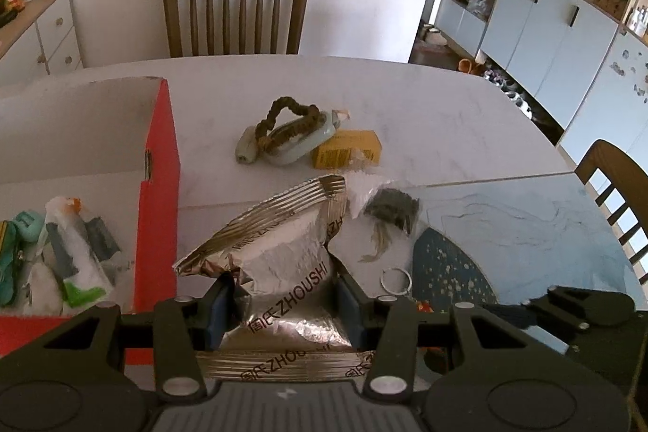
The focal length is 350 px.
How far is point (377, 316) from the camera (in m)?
0.097
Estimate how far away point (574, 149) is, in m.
1.597
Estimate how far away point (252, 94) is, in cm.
46.0
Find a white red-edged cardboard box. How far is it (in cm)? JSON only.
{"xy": [101, 143], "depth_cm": 31.4}
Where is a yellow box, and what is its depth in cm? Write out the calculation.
Position in the image: (334, 154)
Opposite edges: (344, 130), (347, 164)
Span in the image = √((347 − 344)² + (164 − 130)²) = 34 px
True span ≈ 3.6 cm
Depth = focal length × true span / span in the image = 350 × 3.6 / 34 = 37.1 cm
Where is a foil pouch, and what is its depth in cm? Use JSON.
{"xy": [274, 248], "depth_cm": 14.7}
